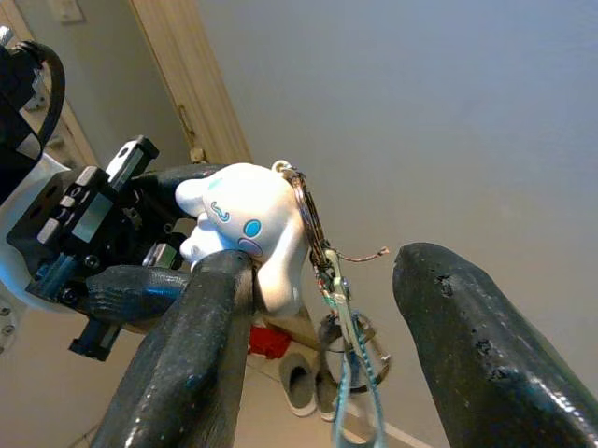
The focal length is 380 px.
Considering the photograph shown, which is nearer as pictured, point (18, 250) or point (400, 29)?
point (18, 250)

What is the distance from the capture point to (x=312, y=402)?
1042mm

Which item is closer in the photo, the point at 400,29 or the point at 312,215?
the point at 312,215

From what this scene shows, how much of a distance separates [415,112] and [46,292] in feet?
1.476

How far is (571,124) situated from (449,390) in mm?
405

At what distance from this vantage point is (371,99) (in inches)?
20.21

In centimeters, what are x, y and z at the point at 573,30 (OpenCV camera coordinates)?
(24.5, -17.4, 33.5)

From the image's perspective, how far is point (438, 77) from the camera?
438 mm

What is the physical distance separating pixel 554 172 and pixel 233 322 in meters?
0.444

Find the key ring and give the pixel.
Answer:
(313, 225)

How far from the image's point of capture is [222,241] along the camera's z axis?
0.376 feet

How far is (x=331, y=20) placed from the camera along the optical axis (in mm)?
496

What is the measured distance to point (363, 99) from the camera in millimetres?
521

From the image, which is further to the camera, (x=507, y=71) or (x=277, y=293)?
(x=507, y=71)

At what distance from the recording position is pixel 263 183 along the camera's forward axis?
113 millimetres

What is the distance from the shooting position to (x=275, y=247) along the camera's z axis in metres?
0.112

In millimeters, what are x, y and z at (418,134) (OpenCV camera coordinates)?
(155, -116, 491)

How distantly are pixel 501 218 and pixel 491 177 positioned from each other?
2.15 inches
